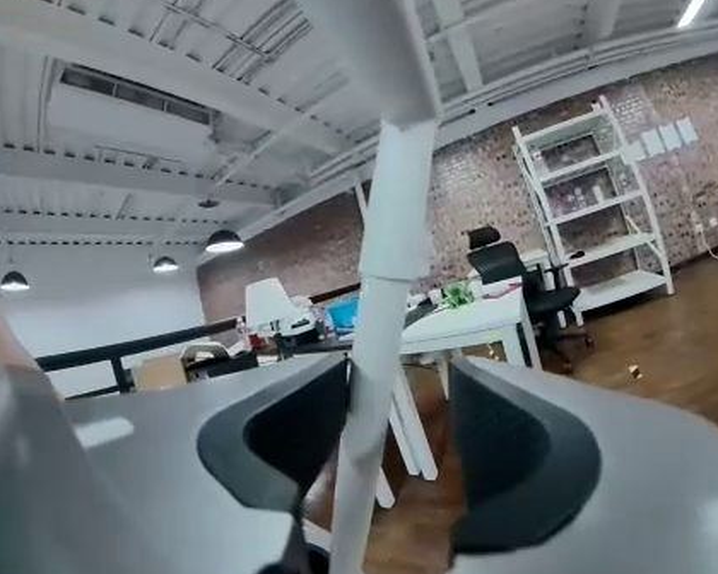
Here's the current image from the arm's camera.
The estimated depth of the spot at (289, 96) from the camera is 2.23m.
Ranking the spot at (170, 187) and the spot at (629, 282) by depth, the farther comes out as the spot at (170, 187).
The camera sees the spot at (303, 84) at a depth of 2.09m.
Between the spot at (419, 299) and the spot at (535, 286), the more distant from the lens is the spot at (535, 286).
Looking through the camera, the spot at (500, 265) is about 2.06m away.
